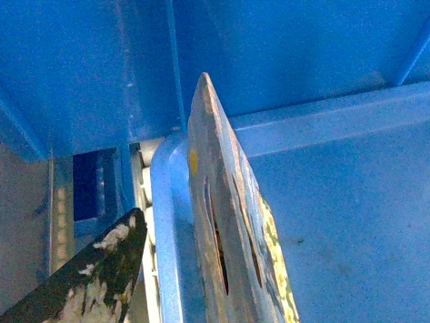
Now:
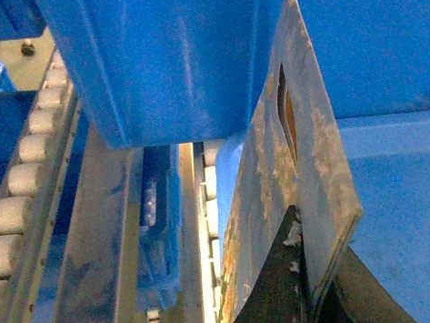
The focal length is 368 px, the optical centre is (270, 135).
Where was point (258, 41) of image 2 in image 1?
[179, 40]
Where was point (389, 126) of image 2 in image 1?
[338, 111]
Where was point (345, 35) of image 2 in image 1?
[282, 25]
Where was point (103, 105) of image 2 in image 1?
[2, 124]
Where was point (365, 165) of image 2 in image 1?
[315, 152]
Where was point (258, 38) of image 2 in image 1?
[178, 37]
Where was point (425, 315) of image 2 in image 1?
[375, 311]
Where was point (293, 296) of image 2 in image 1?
on the gripper
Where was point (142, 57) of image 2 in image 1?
[37, 70]
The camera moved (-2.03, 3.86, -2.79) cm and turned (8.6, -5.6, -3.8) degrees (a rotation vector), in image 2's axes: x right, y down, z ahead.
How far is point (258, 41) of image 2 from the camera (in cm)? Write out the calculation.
In image 1: (179, 40)
Lens distortion: small
Without the rotation = (179, 40) rotated by (-8.6, 5.6, 3.8) degrees = (223, 94)
Shift in y = 94 − 41 = 53 px
Pixels from centre = 94 − 135 = -41 px
Depth = (focal length × move down − pixels from centre × move ahead) / shift = (368 × 3.86 − (-41) × (-2.79)) / 53 = (1420.48 − 114.39) / 53 = 1306.09 / 53 = 24.6 cm
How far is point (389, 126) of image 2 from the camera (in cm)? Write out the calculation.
In image 1: (338, 111)
Lens distortion: small
Without the rotation = (338, 111) rotated by (-8.6, 5.6, 3.8) degrees = (376, 172)
Shift in y = 172 − 126 = 46 px
Pixels from centre = 172 − 135 = 37 px
Depth = (focal length × move down − pixels from centre × move ahead) / shift = (368 × 3.86 − 37 × (-2.79)) / 46 = (1420.48 − (-103.23)) / 46 = 1523.71 / 46 = 33.1 cm
